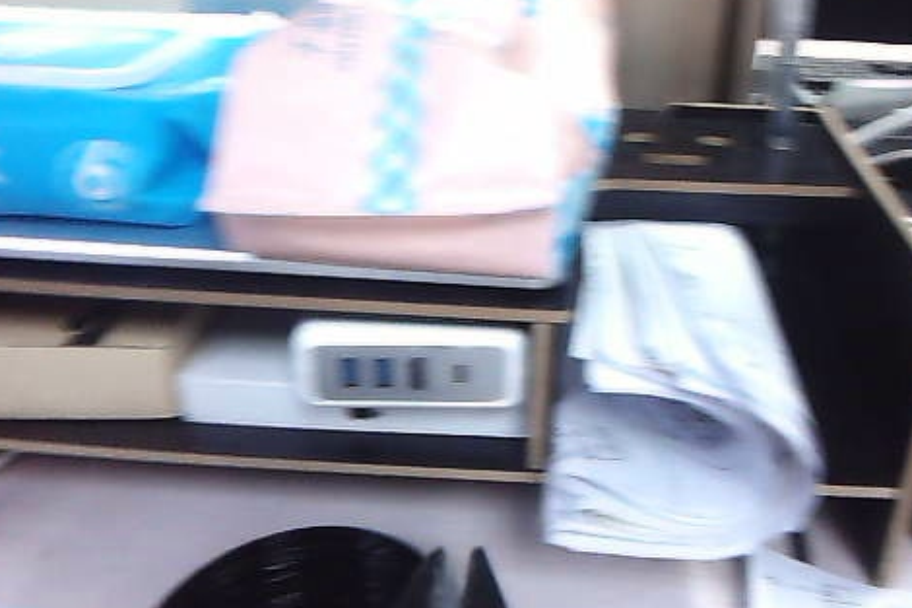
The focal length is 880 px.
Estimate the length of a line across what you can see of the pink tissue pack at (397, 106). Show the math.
True size ≈ 14.0 cm
Edge pixels: (227, 92), (614, 124)
Apparent size = √((614 - 227)² + (124 - 92)²) = 388 px
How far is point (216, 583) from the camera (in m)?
0.298
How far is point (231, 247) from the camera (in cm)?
28.0
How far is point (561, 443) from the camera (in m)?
0.288
